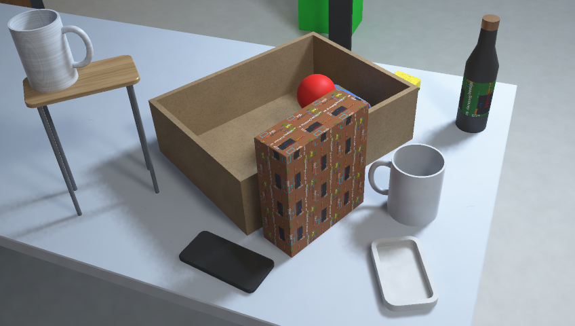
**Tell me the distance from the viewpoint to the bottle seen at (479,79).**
Maybe 107.5 cm.

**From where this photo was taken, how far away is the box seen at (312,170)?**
It's about 85.2 cm away.

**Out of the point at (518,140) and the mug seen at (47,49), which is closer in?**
The mug seen at (47,49) is the nearer one.

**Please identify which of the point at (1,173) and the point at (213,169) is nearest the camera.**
The point at (213,169) is in front.

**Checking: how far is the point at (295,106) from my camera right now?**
The point at (295,106) sits about 124.4 cm away.

